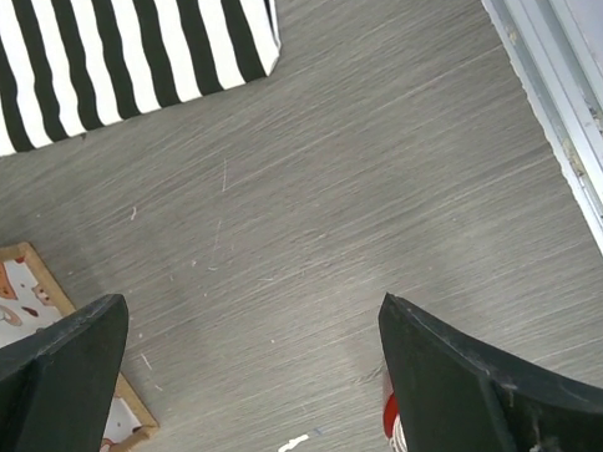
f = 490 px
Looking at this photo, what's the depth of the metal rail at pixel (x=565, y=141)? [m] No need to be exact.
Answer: 0.38 m
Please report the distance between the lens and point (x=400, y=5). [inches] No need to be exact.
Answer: 15 in
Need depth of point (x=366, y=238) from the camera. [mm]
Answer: 397 mm
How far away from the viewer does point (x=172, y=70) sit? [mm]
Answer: 407 mm
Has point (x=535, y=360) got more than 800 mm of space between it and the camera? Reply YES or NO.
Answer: NO
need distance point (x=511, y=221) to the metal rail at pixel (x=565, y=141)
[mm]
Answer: 69 mm
